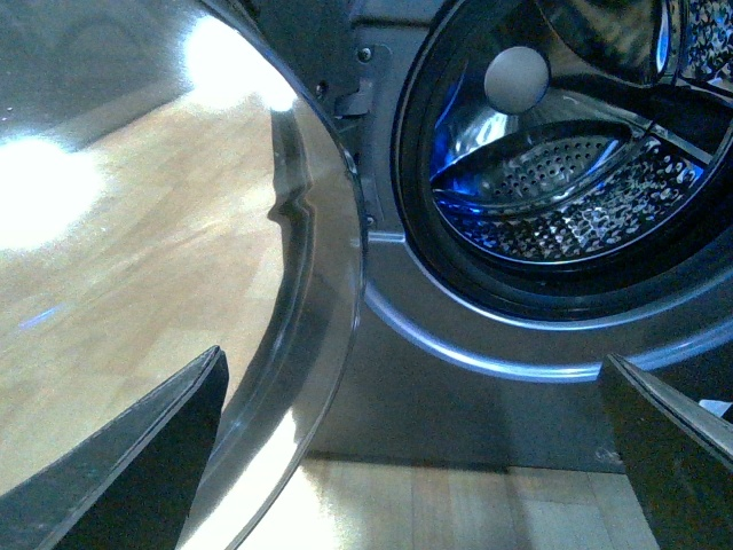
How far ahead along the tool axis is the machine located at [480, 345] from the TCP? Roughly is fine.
34 centimeters ahead.

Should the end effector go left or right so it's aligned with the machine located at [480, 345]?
Right!

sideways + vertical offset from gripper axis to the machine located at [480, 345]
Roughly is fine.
You'd move 12 centimeters to the right and 26 centimeters down.

